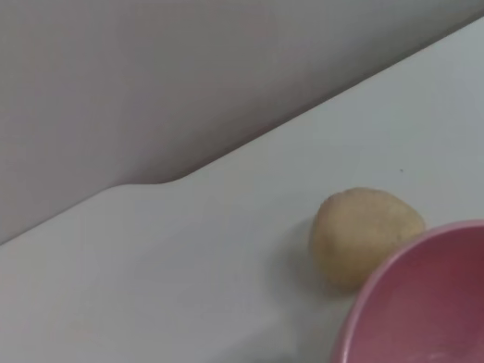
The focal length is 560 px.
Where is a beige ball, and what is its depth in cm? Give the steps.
Location: (366, 238)
Opposite edges: (316, 267), (396, 197)
Size in pixels = √((396 − 316)² + (267 − 197)²) = 106 px
Real size ≈ 5.8 cm
Distance from the camera = focal length × real size / size in pixels = 560 × 5.8 / 106 = 30.6 cm
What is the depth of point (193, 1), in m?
0.331
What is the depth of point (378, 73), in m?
0.404
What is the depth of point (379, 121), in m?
0.380
